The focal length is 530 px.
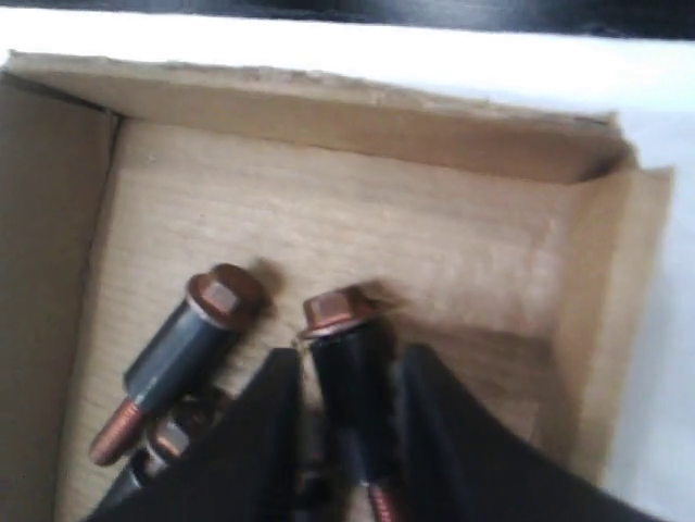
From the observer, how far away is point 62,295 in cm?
16.7

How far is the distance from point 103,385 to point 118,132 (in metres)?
0.080

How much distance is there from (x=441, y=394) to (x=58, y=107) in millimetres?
132

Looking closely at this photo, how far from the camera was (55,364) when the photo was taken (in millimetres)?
170

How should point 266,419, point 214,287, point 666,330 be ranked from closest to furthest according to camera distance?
point 266,419 < point 666,330 < point 214,287

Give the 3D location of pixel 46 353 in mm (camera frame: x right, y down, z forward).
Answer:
(-94, 36, 167)

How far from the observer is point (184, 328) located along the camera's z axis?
0.135 metres

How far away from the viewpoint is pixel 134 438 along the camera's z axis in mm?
152

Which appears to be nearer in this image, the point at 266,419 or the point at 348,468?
the point at 266,419

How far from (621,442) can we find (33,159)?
0.164m

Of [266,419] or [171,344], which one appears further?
[171,344]

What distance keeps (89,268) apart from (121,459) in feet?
0.198

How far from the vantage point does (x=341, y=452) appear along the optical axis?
12.6 centimetres

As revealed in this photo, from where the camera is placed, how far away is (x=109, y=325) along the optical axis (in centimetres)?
16.9

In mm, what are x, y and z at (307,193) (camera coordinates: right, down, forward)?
(-11, -12, 143)

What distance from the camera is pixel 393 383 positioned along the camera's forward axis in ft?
0.422

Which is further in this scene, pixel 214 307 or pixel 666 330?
pixel 214 307

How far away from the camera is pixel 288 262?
0.145 meters

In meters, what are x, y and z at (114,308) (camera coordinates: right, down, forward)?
(-0.073, 0.022, 0.168)

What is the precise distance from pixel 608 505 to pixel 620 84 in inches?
3.42

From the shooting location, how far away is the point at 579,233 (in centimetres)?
11.4

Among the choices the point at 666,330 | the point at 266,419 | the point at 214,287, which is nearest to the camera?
the point at 266,419

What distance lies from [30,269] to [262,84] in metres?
0.100
